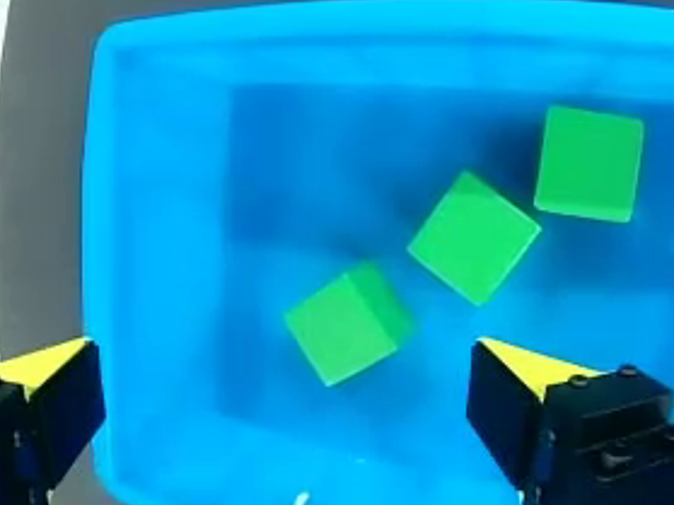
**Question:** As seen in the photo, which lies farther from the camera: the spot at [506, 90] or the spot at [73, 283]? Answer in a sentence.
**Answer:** The spot at [73, 283] is further away.

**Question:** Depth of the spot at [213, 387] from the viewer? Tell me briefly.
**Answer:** Estimated at 21.8 centimeters.

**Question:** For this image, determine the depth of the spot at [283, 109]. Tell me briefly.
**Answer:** 19.5 centimeters or so.

